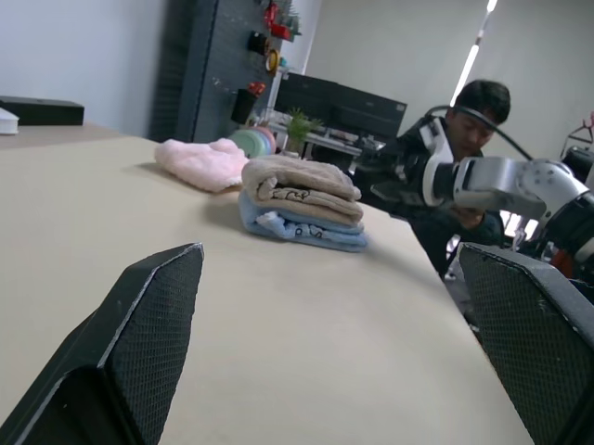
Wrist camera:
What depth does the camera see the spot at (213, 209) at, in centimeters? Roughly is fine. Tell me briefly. Around 47 cm.
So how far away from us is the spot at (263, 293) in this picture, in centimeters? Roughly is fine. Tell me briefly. Close to 30 cm.
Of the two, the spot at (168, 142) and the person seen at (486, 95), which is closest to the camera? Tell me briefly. It looks like the spot at (168, 142) is nearer.
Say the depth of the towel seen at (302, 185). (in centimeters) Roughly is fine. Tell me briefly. Estimated at 44 cm.
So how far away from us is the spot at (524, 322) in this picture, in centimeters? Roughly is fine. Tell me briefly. About 7 cm from the camera.
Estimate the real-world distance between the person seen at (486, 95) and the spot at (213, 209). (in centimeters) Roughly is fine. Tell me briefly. Somewhere around 100 cm.
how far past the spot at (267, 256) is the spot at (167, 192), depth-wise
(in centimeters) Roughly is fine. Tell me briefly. By about 10 cm.
